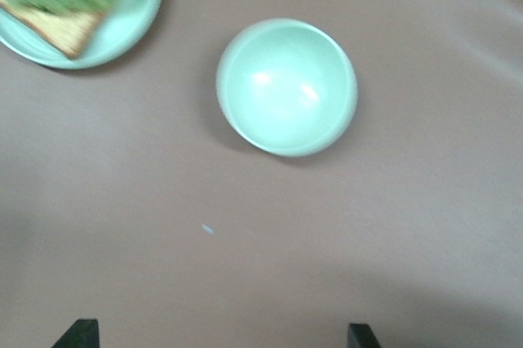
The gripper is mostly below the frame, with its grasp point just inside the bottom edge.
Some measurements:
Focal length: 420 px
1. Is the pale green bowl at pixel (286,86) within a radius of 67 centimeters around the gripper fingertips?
Yes
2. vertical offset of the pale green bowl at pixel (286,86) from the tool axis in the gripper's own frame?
Up 14.6 centimeters
